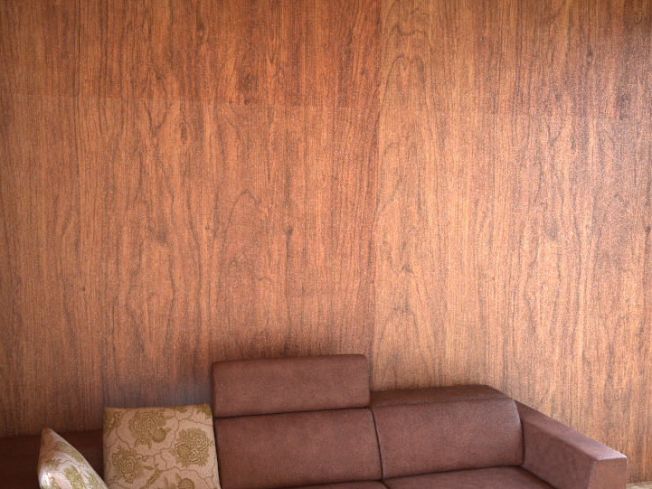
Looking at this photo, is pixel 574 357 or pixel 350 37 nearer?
pixel 350 37

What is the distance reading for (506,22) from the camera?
3.52 metres

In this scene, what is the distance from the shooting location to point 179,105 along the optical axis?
311 centimetres

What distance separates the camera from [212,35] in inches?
123

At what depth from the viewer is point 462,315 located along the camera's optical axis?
141 inches

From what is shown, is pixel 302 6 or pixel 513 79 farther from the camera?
pixel 513 79

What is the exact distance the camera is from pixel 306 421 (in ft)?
10.1

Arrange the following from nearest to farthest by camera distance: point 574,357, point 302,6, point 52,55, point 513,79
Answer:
1. point 52,55
2. point 302,6
3. point 513,79
4. point 574,357

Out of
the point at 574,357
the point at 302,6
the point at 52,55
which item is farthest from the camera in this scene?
the point at 574,357

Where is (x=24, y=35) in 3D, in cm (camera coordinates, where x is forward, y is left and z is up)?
(292, 110, 76)

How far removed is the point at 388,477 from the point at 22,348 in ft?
4.87

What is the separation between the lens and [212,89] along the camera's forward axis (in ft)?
10.3

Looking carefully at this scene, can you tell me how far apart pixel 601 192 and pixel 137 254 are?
213 cm

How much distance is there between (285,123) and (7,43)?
1.08 meters

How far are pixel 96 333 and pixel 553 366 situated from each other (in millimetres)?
2072

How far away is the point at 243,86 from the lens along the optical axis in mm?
3184

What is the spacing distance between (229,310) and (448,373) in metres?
1.04

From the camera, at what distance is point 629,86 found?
12.3 ft

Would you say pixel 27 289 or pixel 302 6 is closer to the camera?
pixel 27 289

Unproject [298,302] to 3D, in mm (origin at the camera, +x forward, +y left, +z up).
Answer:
(3333, 113, -241)

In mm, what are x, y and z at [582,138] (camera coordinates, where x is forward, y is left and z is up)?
(3691, -1171, 482)

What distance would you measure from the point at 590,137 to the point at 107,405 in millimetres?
2425

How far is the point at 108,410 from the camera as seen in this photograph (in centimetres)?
291
